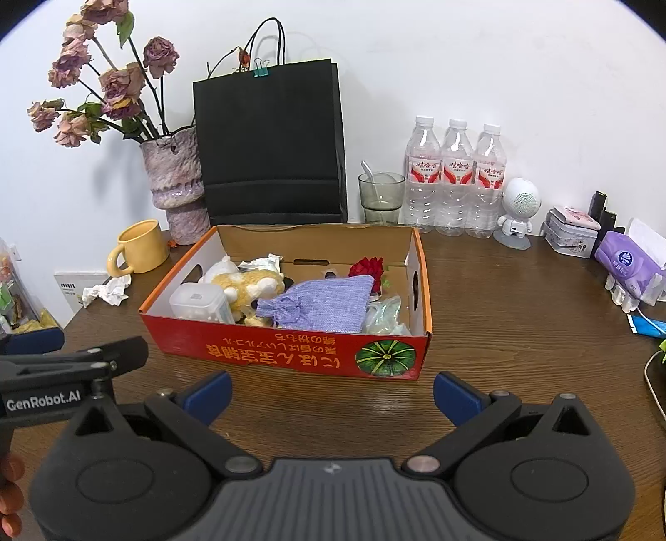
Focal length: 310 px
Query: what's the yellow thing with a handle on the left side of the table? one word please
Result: mug
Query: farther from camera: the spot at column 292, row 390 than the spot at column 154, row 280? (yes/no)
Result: no
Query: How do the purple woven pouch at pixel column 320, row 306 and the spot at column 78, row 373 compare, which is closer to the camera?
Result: the spot at column 78, row 373
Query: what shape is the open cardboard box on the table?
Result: it's rectangular.
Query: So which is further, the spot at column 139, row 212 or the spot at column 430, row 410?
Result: the spot at column 139, row 212
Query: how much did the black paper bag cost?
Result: i can't tell what the bag cost from a photo.
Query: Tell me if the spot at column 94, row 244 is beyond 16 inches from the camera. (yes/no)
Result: yes
